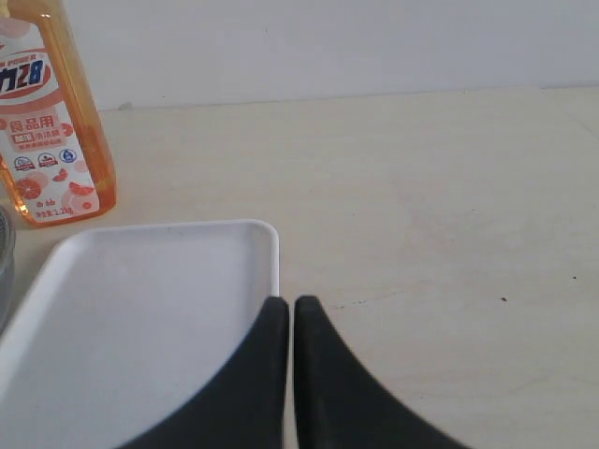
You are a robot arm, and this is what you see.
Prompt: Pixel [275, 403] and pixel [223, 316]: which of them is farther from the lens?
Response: pixel [223, 316]

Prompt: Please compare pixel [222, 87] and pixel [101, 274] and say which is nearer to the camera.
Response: pixel [101, 274]

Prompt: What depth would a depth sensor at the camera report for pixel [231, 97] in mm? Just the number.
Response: 666

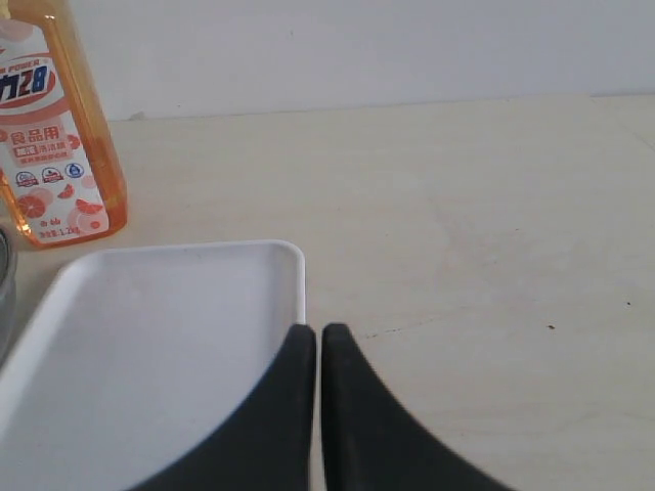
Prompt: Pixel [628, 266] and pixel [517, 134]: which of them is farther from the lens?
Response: pixel [517, 134]

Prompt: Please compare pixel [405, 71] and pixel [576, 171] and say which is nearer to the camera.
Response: pixel [576, 171]

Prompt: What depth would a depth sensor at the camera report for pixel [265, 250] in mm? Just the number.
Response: 427

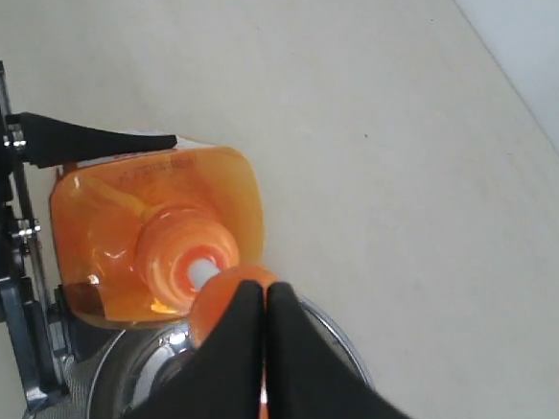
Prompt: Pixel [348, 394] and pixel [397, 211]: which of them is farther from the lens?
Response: pixel [397, 211]

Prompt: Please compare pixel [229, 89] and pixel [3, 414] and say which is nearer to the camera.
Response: pixel [3, 414]

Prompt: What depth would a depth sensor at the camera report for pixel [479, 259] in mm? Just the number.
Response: 434

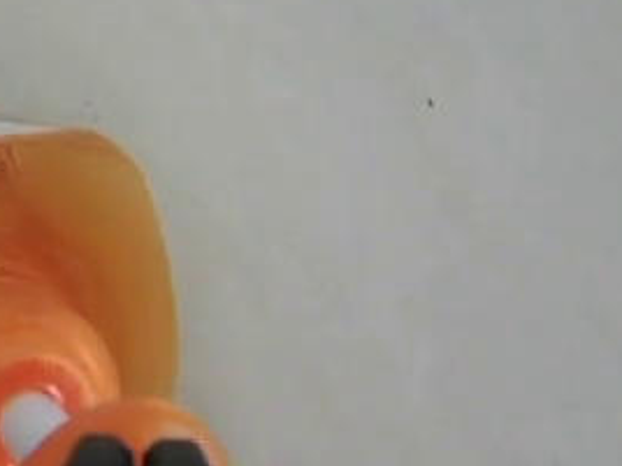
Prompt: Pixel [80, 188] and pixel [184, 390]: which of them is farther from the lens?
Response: pixel [184, 390]

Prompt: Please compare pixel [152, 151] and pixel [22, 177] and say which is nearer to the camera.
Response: pixel [22, 177]

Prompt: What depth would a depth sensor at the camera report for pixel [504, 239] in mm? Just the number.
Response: 446

